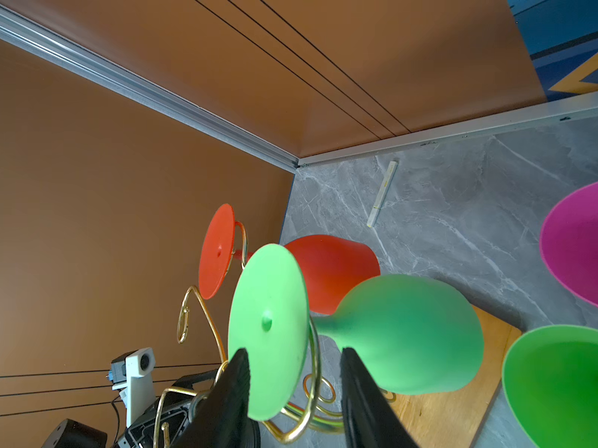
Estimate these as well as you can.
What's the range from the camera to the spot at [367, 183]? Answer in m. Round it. Depth: 0.55m.
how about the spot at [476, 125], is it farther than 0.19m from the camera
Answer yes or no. Yes
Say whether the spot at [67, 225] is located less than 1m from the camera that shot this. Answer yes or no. Yes
